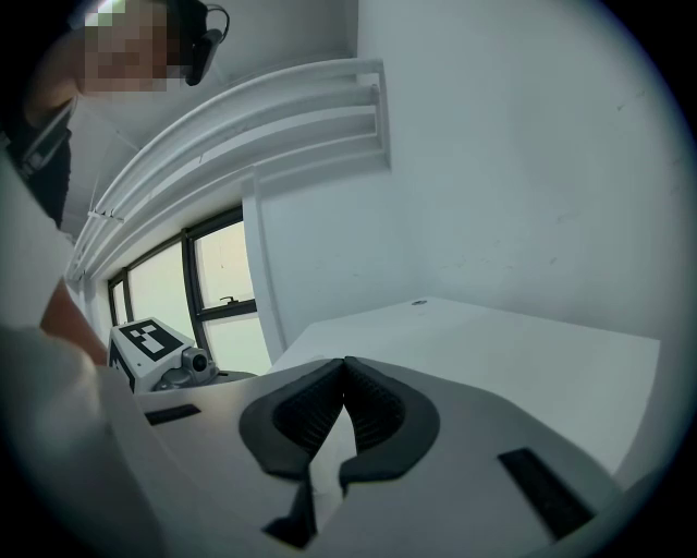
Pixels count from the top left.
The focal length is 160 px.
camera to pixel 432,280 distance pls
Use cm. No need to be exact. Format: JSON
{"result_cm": 80}
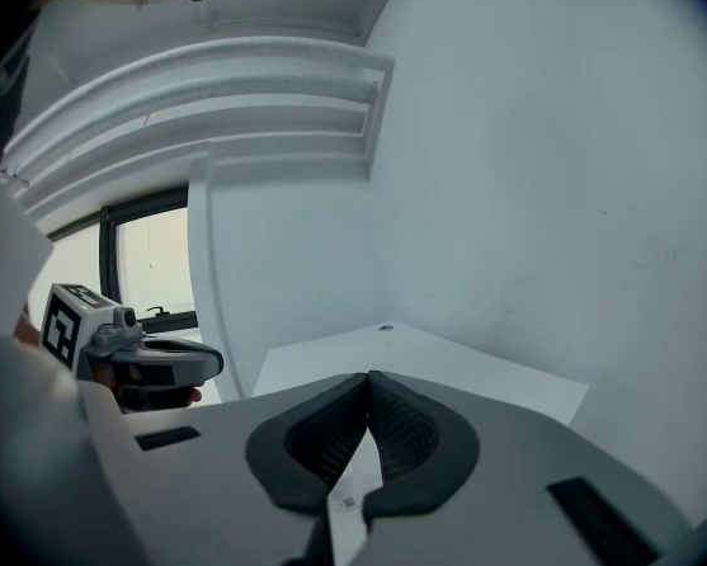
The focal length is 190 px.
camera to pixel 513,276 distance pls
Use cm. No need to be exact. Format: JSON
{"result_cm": 38}
